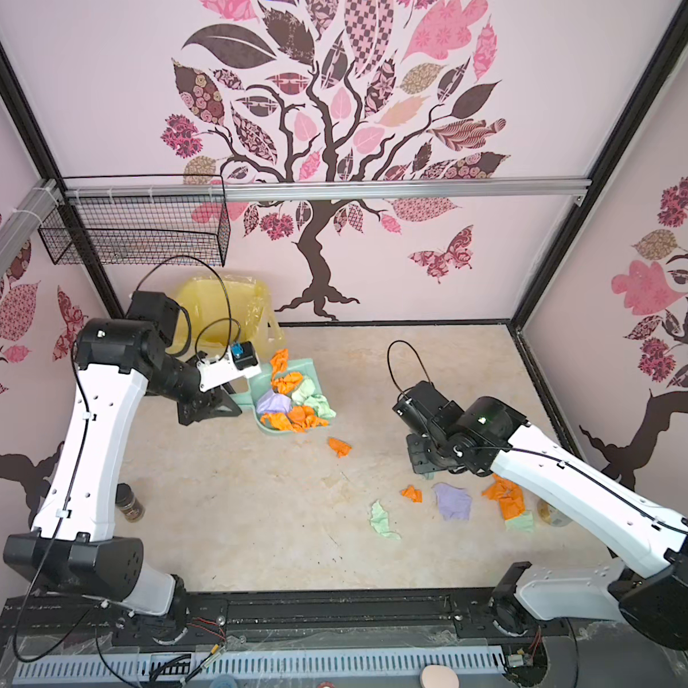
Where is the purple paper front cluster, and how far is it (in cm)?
(454, 503), 89.2 cm
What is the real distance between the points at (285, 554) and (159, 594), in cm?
28.4
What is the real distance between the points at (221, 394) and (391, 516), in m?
0.495
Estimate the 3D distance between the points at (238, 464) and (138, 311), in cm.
51.6
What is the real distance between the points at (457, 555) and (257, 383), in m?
0.535
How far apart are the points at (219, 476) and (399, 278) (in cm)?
71.9
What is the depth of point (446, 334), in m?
1.206
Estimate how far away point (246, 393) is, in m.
0.695
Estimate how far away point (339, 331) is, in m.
1.229
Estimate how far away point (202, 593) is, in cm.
79.2
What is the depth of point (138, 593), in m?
0.552
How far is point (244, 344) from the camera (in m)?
0.596
